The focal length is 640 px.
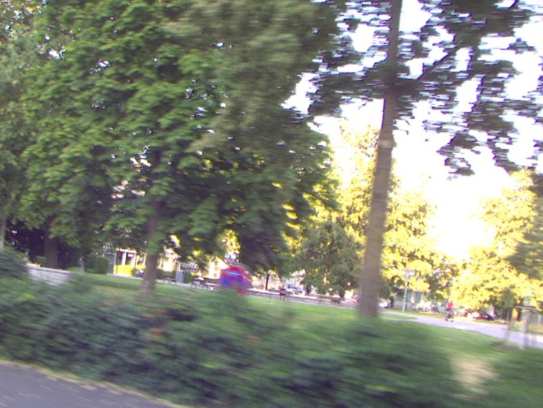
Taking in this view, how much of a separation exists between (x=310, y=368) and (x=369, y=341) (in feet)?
2.01

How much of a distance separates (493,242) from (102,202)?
71.2 m

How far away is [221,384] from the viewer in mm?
6498

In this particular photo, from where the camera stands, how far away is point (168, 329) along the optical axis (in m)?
6.78

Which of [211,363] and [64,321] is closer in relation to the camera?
[211,363]

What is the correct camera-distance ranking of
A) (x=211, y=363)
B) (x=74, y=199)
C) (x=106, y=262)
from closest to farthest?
(x=211, y=363) < (x=74, y=199) < (x=106, y=262)

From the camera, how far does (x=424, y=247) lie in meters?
84.4

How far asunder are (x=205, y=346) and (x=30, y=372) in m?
2.11

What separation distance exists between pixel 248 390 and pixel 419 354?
162 cm

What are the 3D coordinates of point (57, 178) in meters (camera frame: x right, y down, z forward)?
(-6.45, -0.81, 18.71)

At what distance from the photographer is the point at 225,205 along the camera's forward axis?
18.9 metres

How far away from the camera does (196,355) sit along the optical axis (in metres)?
6.55

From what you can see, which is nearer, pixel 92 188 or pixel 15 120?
pixel 92 188

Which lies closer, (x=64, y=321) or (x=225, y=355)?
(x=225, y=355)

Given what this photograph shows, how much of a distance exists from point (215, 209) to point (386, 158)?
6.53 meters

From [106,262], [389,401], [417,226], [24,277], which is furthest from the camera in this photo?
[417,226]

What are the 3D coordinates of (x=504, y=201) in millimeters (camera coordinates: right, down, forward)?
(26715, 90, 82974)

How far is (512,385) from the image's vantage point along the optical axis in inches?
247

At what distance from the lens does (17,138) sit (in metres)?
22.0

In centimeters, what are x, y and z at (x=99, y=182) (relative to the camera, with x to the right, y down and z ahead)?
(-461, -62, 1690)

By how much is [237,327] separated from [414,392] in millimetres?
2003

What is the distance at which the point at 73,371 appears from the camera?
716 cm

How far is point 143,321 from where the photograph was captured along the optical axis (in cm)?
751
